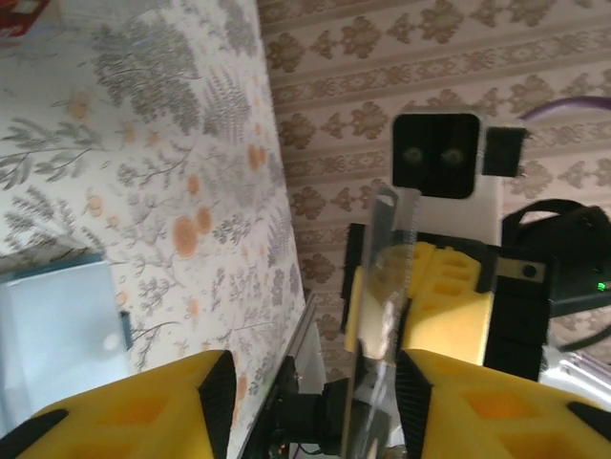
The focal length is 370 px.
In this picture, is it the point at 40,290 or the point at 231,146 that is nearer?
the point at 40,290

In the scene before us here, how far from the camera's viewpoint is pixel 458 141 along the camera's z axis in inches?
6.72

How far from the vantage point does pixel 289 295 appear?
0.64 metres

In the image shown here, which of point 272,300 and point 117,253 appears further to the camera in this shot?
point 272,300

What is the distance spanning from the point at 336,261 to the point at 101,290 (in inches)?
22.65

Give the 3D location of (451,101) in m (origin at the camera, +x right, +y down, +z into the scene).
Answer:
(0.245, -0.220, 0.636)

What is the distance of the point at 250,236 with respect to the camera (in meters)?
0.50

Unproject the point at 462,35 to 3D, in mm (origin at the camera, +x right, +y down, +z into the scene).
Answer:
(253, -319, 605)

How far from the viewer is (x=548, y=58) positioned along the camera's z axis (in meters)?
0.59

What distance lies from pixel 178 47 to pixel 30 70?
17.9 centimetres

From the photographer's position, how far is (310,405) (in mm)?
492

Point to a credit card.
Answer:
(382, 297)

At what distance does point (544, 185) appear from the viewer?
638 mm

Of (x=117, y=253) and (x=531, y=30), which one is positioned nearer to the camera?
(x=117, y=253)

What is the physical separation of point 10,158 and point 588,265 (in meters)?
0.33

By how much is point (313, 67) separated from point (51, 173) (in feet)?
1.80

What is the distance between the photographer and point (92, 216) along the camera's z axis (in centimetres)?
24.3

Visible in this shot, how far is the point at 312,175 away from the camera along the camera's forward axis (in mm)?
726
